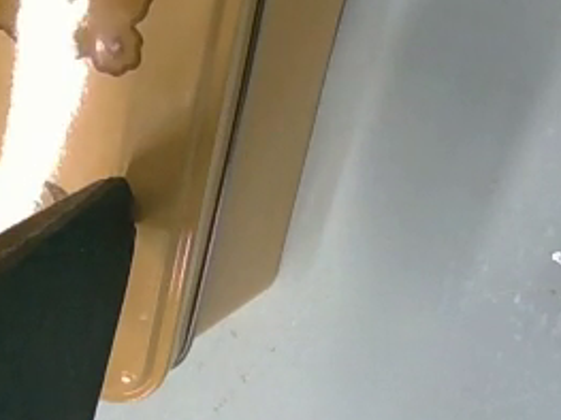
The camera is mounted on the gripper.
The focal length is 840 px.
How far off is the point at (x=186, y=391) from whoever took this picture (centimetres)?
Around 24.8cm

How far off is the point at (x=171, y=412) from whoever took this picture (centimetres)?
Around 25.5cm

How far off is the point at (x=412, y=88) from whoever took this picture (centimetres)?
Around 18.0cm

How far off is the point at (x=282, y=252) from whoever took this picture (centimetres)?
Around 21.1cm

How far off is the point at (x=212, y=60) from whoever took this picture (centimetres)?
Around 15.5cm

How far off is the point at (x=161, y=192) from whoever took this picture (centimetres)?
Around 16.6cm

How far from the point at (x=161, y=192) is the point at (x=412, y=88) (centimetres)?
Around 5.8cm

